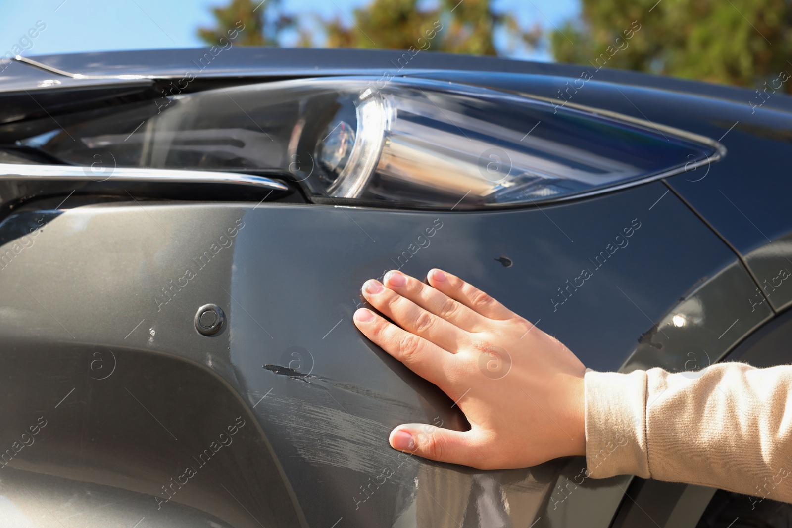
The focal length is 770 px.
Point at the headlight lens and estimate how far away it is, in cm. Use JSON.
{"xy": [387, 144], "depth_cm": 56.6}
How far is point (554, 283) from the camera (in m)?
0.537
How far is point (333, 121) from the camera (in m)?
0.586
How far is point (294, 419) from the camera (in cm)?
49.6
